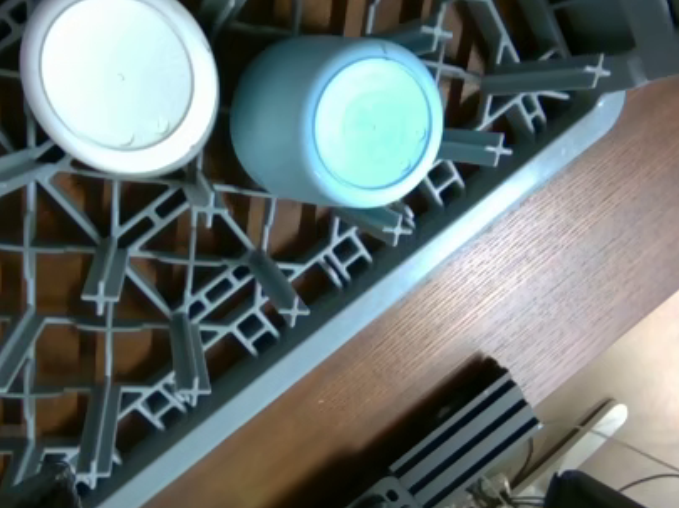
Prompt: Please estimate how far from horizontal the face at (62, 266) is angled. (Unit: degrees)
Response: 1 degree

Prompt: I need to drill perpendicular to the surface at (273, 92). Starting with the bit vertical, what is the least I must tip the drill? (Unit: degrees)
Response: 80 degrees

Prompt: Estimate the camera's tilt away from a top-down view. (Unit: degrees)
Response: 25 degrees

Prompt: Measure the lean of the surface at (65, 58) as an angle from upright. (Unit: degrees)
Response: 88 degrees

